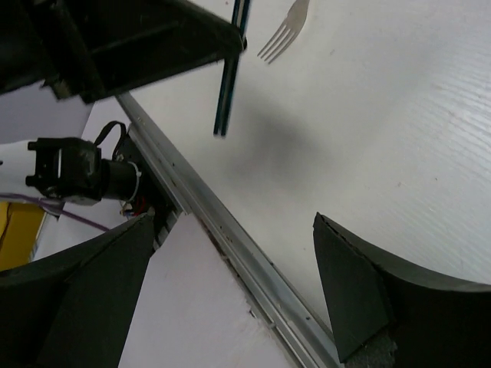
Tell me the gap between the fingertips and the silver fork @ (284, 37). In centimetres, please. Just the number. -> 26.4
